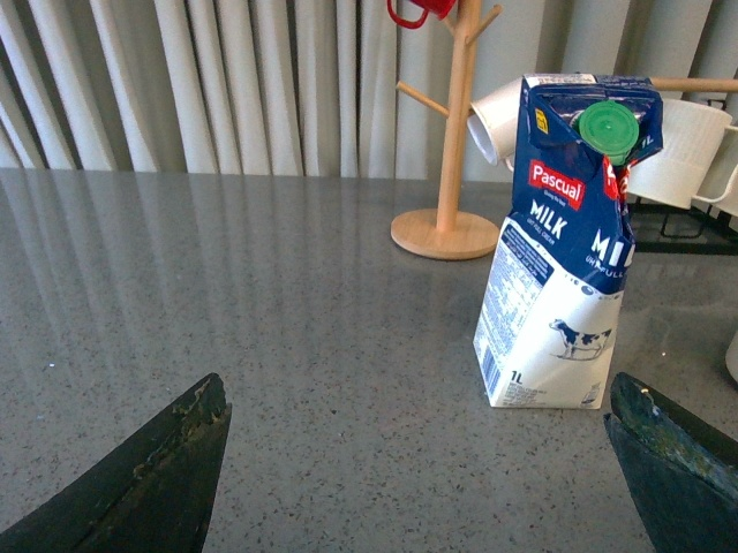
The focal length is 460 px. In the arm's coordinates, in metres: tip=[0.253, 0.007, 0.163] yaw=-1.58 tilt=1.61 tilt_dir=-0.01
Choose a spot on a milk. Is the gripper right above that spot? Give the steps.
Milk: at (565, 248)
Spot straight below the gripper: below the picture
Offset right in the picture ≈ 0.100 m
Offset up in the picture ≈ 0.151 m
Picture right, in the arm's axes = (cos(yaw), sin(yaw)) = (cos(-1.58), sin(-1.58)) = (-0.009, -1.000)
Picture up, in the arm's axes = (-sin(yaw), cos(yaw)) = (1.000, -0.009)
Move = offset right * picture right + offset up * picture up = 0.100 * (-0.009, -1.000) + 0.151 * (1.000, -0.009) = (0.150, -0.101) m
Goal = tip + move = (0.253, 0.007) + (0.150, -0.101) = (0.403, -0.094) m
Distance to move = sqrt(0.150^2 + (-0.101)^2) = 0.181 m
Lined up (within 0.02 m)? 0.181 >= 0.02, so no
